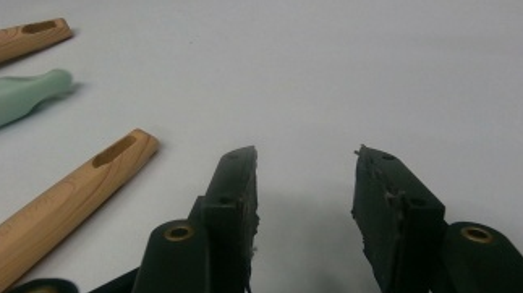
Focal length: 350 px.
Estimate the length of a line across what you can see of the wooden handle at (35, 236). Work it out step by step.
Actual size ≈ 2.0 cm
Edge pixels: (16, 213), (48, 251)
Size in the image = sqrt((48 - 16)^2 + (251 - 213)^2) = 50 px
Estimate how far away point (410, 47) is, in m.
0.20
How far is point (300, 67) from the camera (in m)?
0.20
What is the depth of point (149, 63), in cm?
23.0
